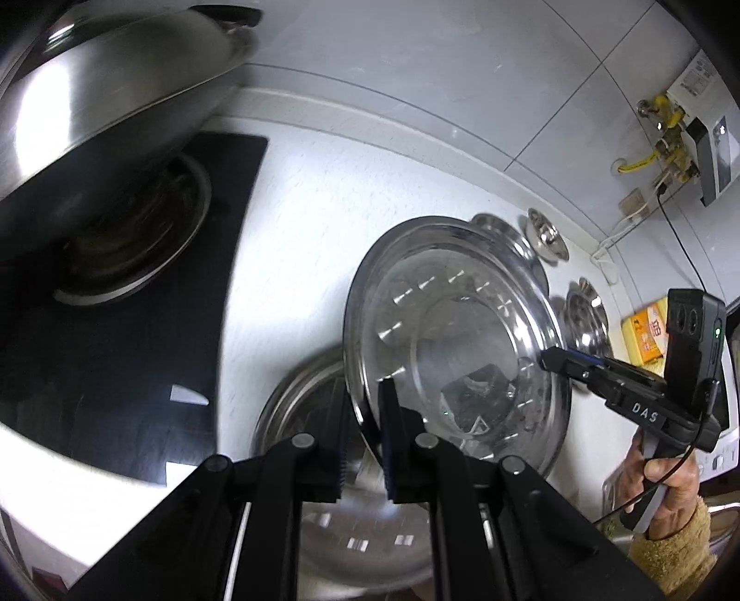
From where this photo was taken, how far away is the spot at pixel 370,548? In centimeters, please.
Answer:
15.0
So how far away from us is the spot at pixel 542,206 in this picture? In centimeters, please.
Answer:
50.3
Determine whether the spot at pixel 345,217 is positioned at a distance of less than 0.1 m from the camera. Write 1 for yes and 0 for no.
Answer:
0
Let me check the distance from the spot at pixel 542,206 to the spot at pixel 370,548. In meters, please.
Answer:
0.653
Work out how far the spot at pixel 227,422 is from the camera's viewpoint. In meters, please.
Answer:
0.161
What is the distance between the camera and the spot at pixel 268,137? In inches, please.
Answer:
12.0
